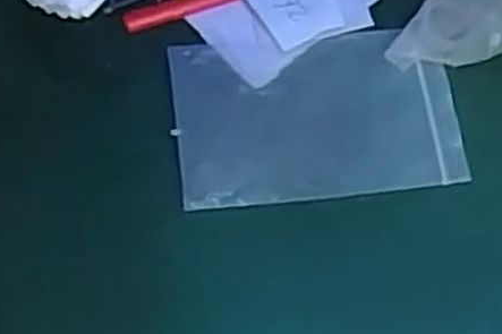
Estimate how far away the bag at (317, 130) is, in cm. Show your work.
Edge pixels: (170, 132), (455, 108)
True size ≈ 12.7 cm
Size in the image = sqrt((455 - 170)^2 + (132 - 108)^2) = 286 px
Focal length ≈ 860 px
Distance = focal length * true size / size in the image = 860 * 12.7 / 286 = 38.2 cm
